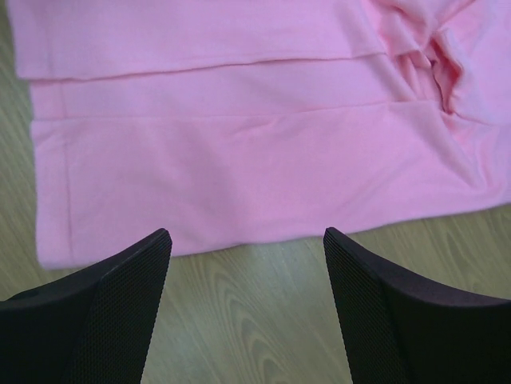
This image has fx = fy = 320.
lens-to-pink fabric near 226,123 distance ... 27 cm
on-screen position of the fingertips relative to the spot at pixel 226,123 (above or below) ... below
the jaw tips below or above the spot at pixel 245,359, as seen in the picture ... above
